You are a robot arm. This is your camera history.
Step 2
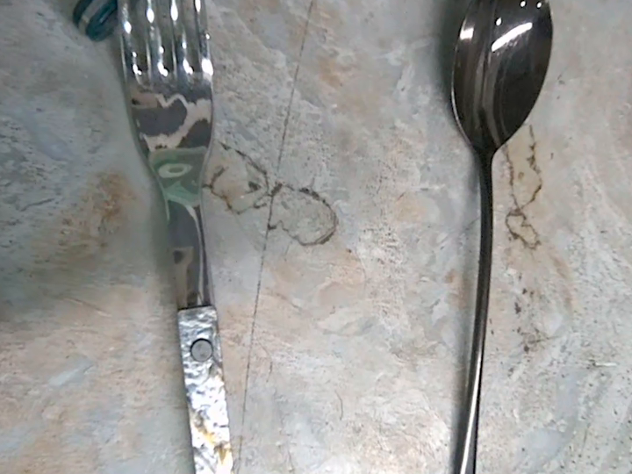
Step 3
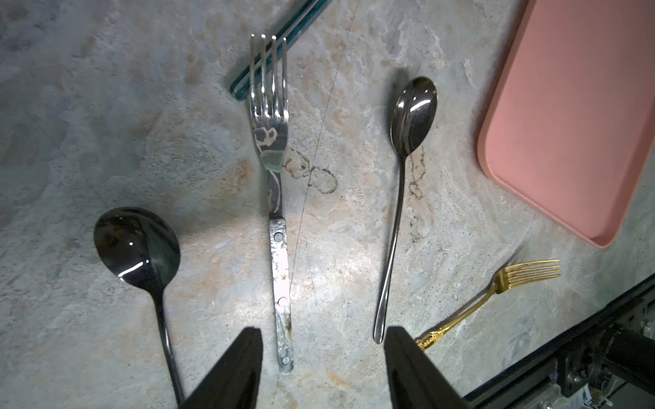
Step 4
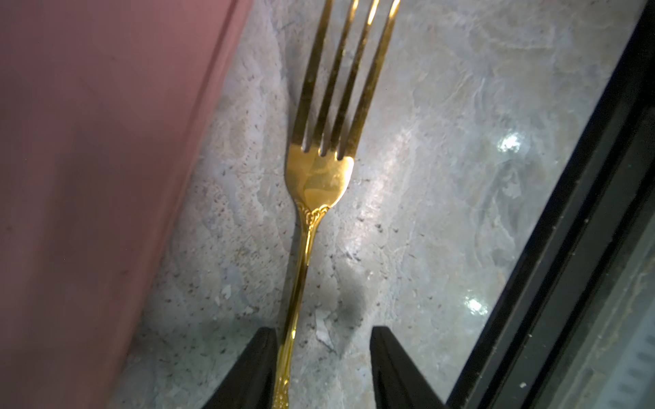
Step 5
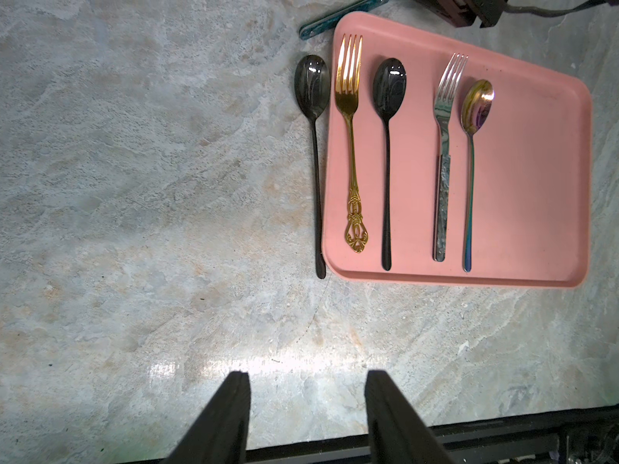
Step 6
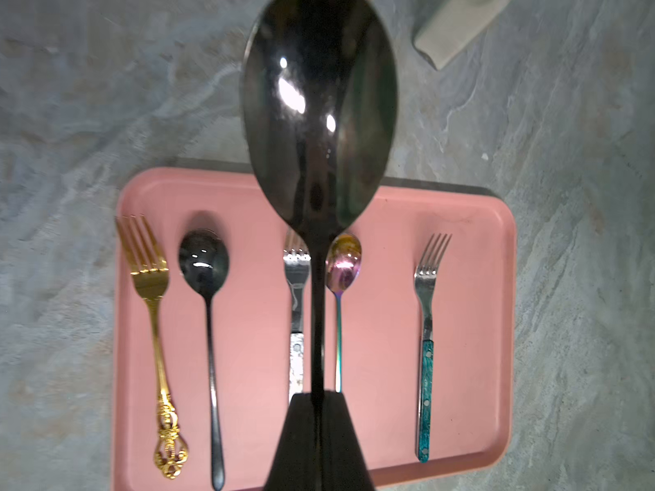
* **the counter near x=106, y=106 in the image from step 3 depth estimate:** 13 centimetres
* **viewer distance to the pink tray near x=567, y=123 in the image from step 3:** 25 centimetres
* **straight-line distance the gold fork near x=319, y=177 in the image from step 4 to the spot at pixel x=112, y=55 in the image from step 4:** 8 centimetres
